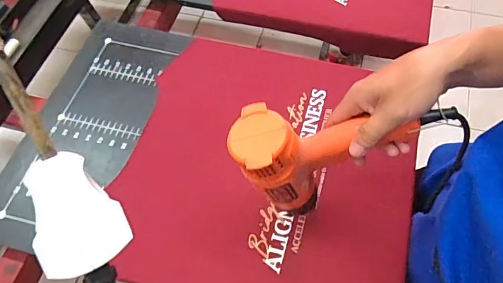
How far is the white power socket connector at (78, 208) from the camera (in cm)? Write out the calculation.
Opposite edges: (36, 159), (88, 274)
Actual size: about 7.4 cm
Size in pixels = sqrt((88 - 36)^2 + (274 - 159)^2) = 126 px
Focal length: about 400 px
Depth = focal length * actual size / size in pixels = 400 * 7.4 / 126 = 23.5 cm
